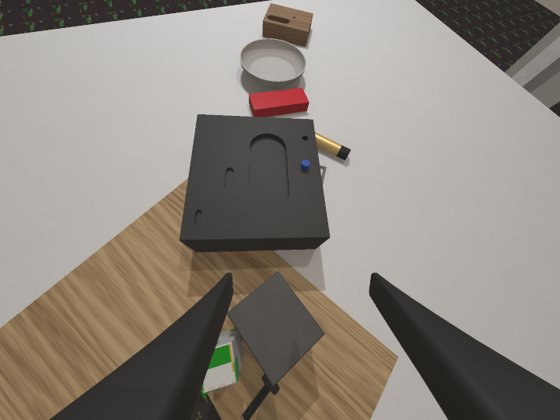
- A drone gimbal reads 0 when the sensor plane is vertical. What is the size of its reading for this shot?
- 67 deg
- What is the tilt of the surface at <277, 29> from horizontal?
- 90 deg
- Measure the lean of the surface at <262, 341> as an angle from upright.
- 90 deg
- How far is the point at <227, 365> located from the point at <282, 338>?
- 2in
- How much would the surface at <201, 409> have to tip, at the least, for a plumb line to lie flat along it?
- 0 deg
